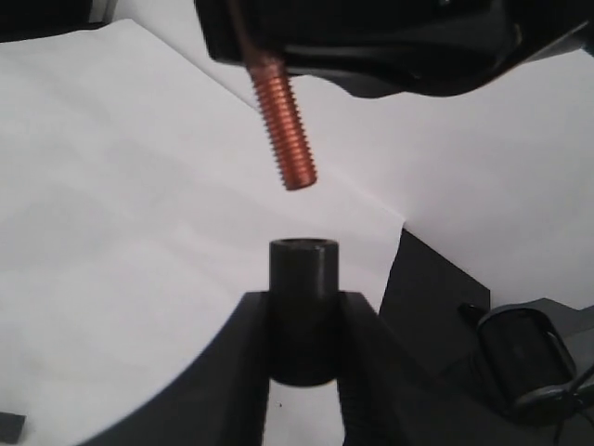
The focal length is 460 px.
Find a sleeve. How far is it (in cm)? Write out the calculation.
Position in the image: (303, 265)
Opposite edges: (300, 386), (305, 239)
Size in the image = sqrt((305 - 300)^2 + (386 - 239)^2) = 147 px
Real size: about 3.4 cm
Depth = focal length * real size / size in the image = 460 * 3.4 / 147 = 10.6 cm
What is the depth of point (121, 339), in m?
0.387
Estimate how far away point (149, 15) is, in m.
0.767
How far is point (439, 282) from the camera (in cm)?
69.0
